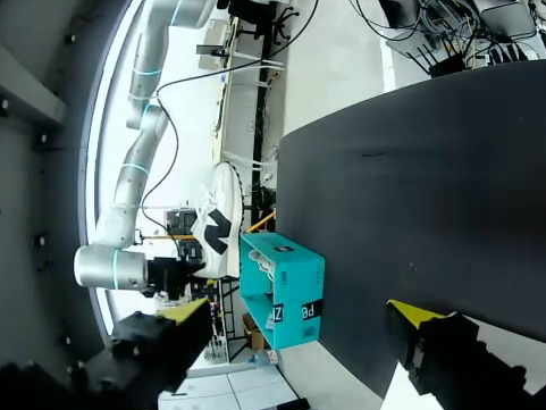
> how far the surface at x=442, y=240 from the surface at x=122, y=144
(in feet)
11.8 feet.
> how far the surface at x=187, y=205 from the surface at x=431, y=56
(in feet)
10.5 feet.
> how far the surface at x=242, y=50 from the surface at x=220, y=53
(in feet)
1.6 feet.
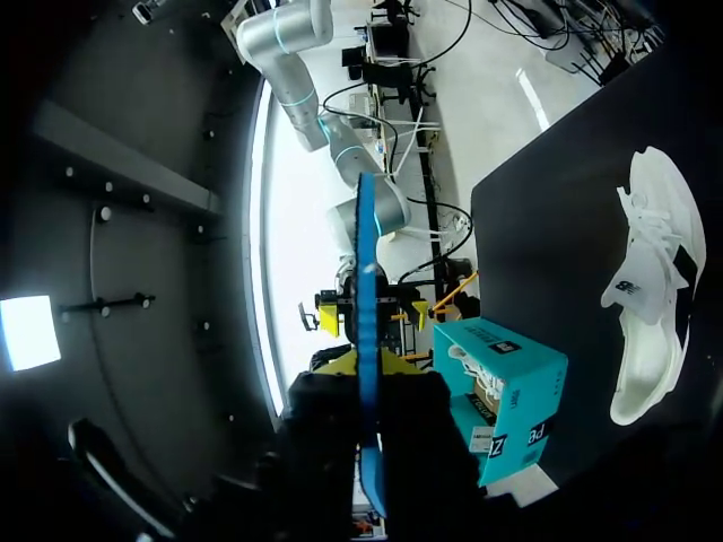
> how far the surface at x=179, y=194 from the surface at x=475, y=82
(in feet)
10.6 feet.
> how far the surface at x=411, y=176 from the surface at x=442, y=173
(in feet)
2.0 feet.
> how far the surface at x=444, y=361 from the surface at x=407, y=81
(in feet)
10.6 feet.
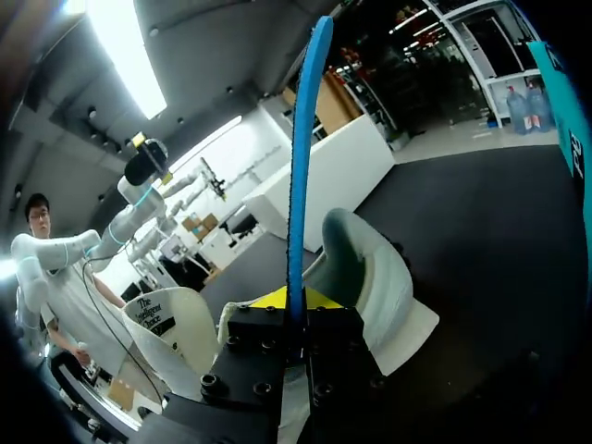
> how far the surface at x=329, y=170 from the surface at x=289, y=101
(in feet)
16.5 feet.
> how far the surface at x=386, y=158 from the surface at x=361, y=167
(in feet)
0.3 feet.
> how far the surface at x=191, y=129 from the surface at x=346, y=285
(in feet)
17.2 feet.
